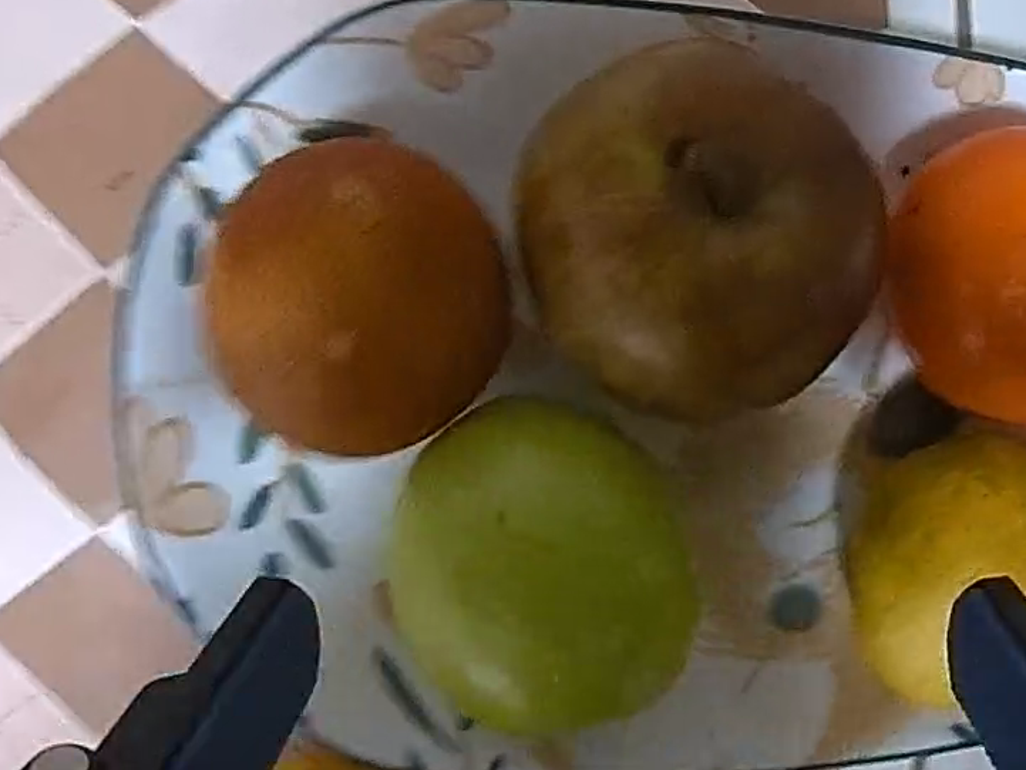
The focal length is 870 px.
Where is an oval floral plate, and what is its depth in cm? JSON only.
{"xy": [458, 76], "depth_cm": 17.0}
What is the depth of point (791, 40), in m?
0.173
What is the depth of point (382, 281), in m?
0.127
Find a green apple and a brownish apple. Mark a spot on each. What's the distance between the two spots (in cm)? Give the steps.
Green apple: at (545, 595), depth: about 13.4 cm
Brownish apple: at (703, 224), depth: about 13.1 cm
Difference across the image: about 6.3 cm
Depth difference = 13.4 - 13.1 = 0.3 cm
Total distance = sqrt(difference across the image^2 + depth difference^2) = sqrt(6.3^2 + 0.3^2) = 6.3 cm
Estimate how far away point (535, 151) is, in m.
0.140
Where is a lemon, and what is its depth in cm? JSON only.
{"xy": [979, 505], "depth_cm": 15.3}
